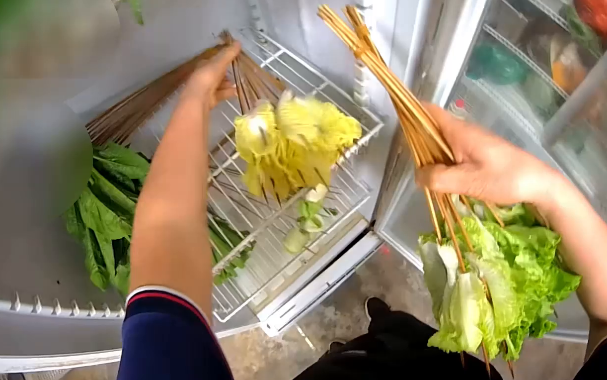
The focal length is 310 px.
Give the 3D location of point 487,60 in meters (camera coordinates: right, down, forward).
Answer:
(0.808, -0.584, 1.095)

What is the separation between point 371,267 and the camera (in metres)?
1.39

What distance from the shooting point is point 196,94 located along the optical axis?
1.138 ft

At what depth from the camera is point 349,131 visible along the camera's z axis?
0.38 meters

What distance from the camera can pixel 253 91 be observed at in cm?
47.8

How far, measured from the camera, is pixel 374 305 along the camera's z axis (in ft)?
4.25

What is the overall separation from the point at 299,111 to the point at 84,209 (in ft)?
0.97

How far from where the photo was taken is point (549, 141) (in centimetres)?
104.1

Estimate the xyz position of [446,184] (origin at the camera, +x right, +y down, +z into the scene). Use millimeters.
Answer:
(110, -5, 218)

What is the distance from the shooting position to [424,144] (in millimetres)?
250

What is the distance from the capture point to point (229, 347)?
1.31 metres

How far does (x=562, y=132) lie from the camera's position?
0.95 meters

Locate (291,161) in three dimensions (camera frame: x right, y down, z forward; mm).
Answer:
(-15, -36, 387)

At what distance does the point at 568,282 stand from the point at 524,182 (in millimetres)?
116
